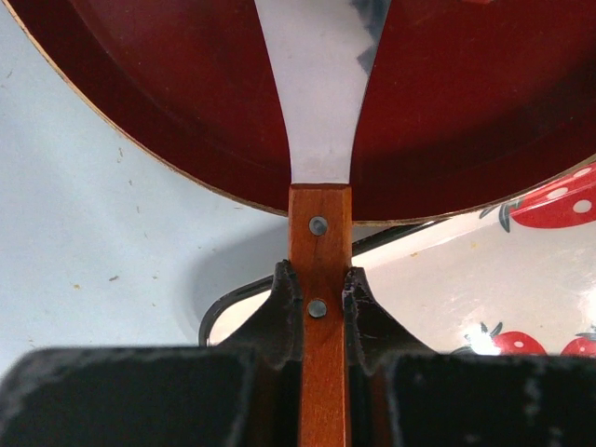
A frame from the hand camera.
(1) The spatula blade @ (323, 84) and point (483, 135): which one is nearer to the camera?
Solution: the spatula blade @ (323, 84)
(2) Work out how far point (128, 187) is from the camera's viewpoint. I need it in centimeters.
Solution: 22.1 centimeters
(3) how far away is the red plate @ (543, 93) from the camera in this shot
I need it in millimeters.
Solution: 161 millimeters
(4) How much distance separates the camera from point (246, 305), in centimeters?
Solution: 22.3 centimeters
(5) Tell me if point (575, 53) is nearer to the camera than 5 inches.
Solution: no
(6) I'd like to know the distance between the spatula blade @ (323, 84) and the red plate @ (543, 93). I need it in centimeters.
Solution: 11.0 centimeters
